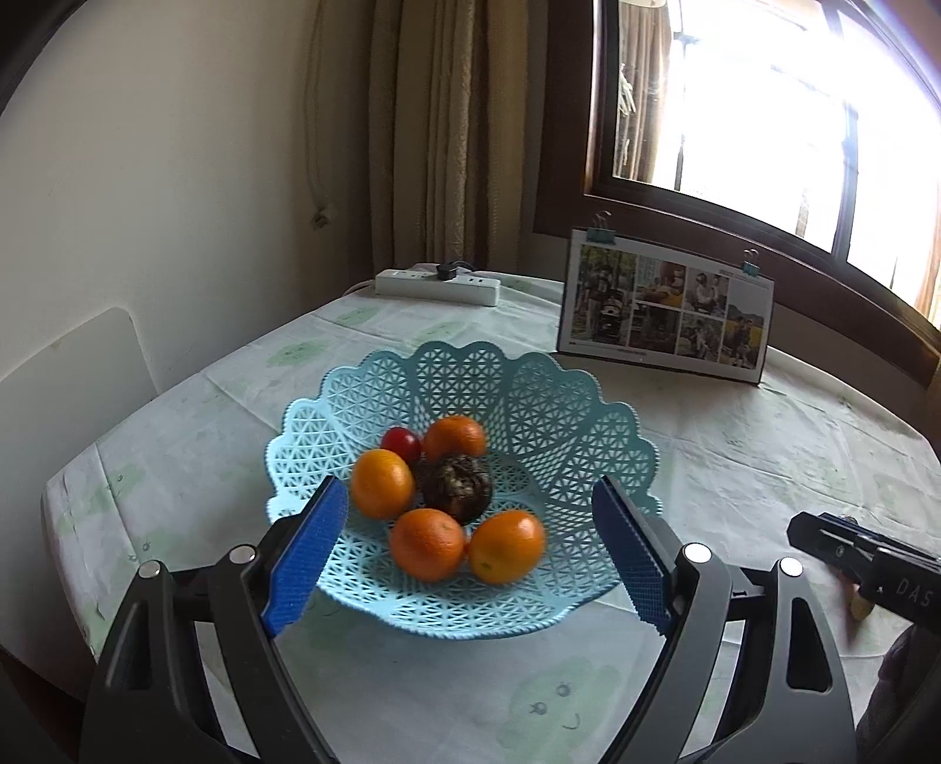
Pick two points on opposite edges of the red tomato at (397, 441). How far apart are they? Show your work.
Actual span ≈ 2.8 cm
Opposite edges: (385, 433), (421, 456)
Span in pixels = √((421 − 385)² + (456 − 433)²) = 43 px
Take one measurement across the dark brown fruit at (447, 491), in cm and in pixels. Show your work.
Actual span ≈ 4.0 cm
Opposite edges: (421, 495), (492, 485)
Span in pixels = √((492 − 421)² + (495 − 485)²) = 72 px
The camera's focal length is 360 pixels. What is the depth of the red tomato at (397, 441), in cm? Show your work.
Distance = focal length × actual span / span in pixels = 360 × 2.8 / 43 = 23.4 cm
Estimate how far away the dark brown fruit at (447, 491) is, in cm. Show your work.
Distance = focal length × actual span / span in pixels = 360 × 4.0 / 72 = 20.0 cm
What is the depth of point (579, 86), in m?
0.586
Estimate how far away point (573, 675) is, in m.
0.126
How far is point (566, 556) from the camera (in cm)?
17.1
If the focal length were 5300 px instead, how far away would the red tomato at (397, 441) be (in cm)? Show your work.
Distance = focal length × actual span / span in pixels = 5300 × 2.8 / 43 = 345.1 cm
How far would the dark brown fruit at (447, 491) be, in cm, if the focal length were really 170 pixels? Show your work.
Distance = focal length × actual span / span in pixels = 170 × 4.0 / 72 = 9.4 cm
